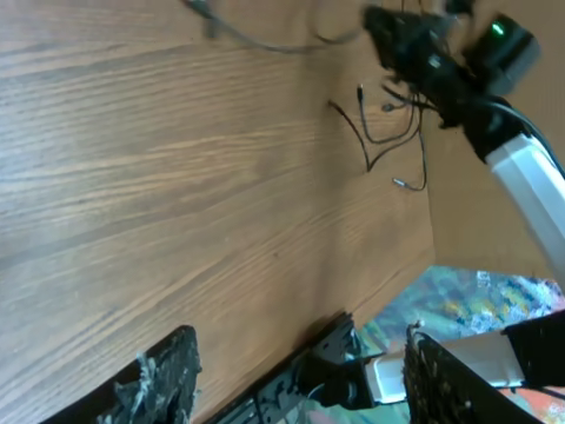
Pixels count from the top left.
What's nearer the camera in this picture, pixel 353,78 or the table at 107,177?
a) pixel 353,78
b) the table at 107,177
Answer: b
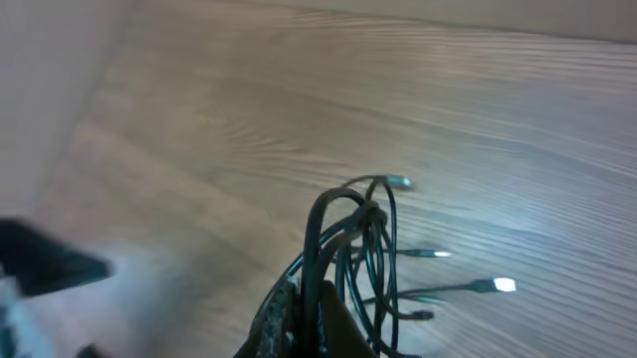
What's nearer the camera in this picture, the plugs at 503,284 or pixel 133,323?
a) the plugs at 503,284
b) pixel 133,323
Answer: a
